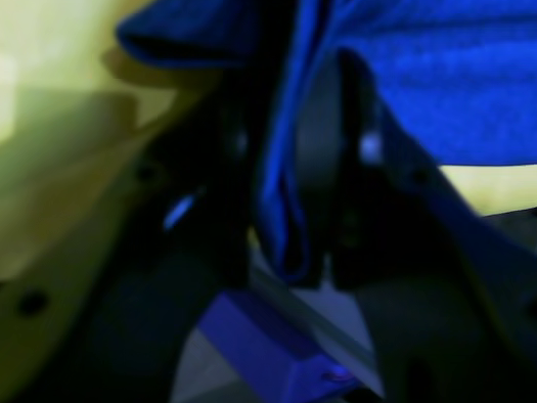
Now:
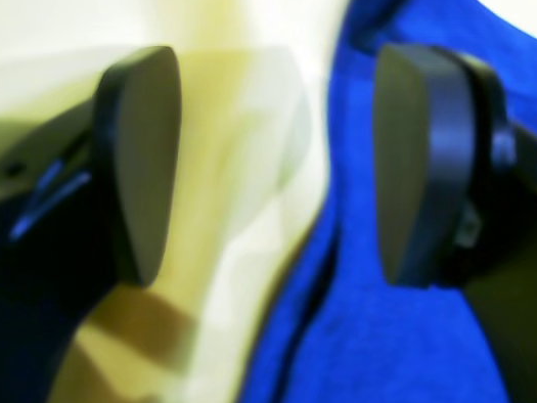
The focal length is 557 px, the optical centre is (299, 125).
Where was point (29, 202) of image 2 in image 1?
on the gripper
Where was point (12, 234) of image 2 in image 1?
on the gripper
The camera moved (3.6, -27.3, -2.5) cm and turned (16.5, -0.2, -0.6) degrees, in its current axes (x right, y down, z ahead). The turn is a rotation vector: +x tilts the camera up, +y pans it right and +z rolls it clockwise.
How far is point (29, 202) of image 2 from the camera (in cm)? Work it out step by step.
Same point in image 1: it moves with the camera, so can't triangulate
Estimated depth: about 7.5 cm
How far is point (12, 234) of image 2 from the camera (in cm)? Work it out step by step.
Same point in image 1: it moves with the camera, so can't triangulate
Estimated depth: about 7.1 cm
